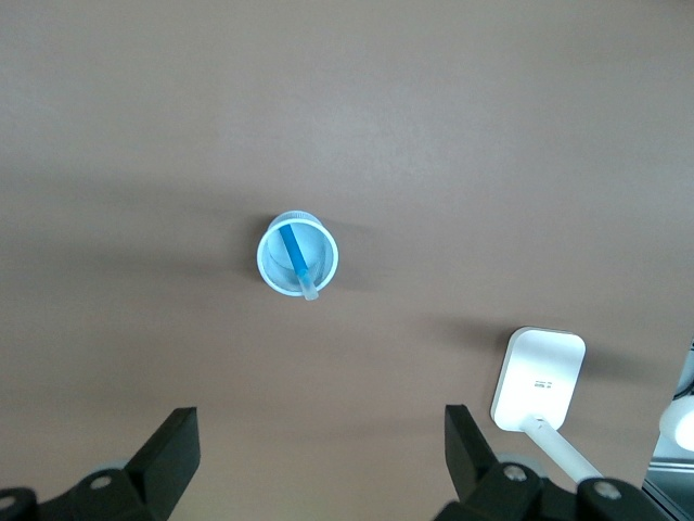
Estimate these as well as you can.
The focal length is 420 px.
The blue cup at column 298, row 254 lies at a distance from the surface at column 42, row 159 of about 33.2 cm.
In this image, the depth of the surface at column 574, row 331 is roughly 64.1 cm.
Relative to the camera, the blue cup at column 298, row 254 sits at a depth of 49.9 cm.
